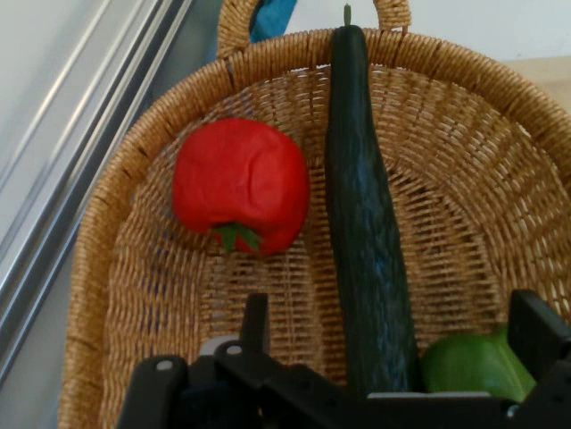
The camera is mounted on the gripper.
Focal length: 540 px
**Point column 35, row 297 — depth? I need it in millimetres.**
Around 413mm.

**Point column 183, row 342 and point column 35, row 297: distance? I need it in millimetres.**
About 168mm.

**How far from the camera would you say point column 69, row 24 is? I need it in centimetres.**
Depth: 48.1cm.

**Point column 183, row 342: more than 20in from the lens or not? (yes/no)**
no

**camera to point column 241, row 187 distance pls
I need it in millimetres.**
Depth: 275mm.

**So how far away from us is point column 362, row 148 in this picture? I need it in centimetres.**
That's 27.6cm.

